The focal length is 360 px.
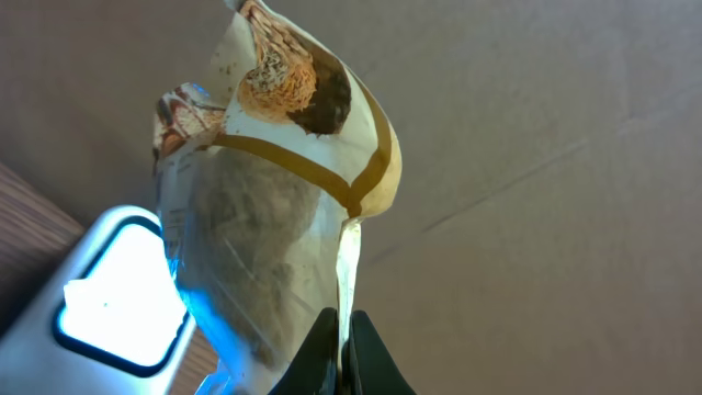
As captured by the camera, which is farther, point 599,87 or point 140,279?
point 599,87

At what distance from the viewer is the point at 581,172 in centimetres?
28.7

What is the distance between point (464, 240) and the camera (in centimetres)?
31.2

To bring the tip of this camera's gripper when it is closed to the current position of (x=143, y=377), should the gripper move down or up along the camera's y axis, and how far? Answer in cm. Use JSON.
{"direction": "down", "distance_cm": 6.8}

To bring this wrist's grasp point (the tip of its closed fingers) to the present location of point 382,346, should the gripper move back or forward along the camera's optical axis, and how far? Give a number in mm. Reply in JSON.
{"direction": "back", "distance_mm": 24}

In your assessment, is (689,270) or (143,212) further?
(689,270)

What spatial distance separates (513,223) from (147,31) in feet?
1.035

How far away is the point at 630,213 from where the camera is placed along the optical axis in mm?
306

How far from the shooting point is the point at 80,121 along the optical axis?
263mm

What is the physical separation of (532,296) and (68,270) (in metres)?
0.366

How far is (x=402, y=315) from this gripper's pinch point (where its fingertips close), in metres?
0.272

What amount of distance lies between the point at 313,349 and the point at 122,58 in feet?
0.860

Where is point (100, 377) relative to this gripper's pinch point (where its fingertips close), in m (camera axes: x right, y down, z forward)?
(-0.129, 0.060, 0.089)

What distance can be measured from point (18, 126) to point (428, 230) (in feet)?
1.082

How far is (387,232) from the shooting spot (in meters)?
0.307

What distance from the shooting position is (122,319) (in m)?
0.199

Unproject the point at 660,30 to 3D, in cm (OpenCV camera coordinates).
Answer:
(21.5, -11.4, 24.3)

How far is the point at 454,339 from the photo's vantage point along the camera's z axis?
0.365 metres

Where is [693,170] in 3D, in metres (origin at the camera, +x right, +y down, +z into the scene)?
(0.285, -0.021, 0.291)

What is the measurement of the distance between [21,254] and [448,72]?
12.49 inches

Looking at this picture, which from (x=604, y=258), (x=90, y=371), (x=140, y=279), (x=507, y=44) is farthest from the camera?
(x=604, y=258)

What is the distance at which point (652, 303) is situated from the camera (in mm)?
353

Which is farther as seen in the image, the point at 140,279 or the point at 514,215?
the point at 514,215

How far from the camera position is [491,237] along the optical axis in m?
0.311

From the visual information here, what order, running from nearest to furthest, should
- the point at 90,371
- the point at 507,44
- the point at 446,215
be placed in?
1. the point at 90,371
2. the point at 507,44
3. the point at 446,215

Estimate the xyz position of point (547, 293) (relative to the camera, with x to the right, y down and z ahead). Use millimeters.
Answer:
(193, 94, 342)

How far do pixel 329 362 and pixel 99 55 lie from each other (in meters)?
0.276
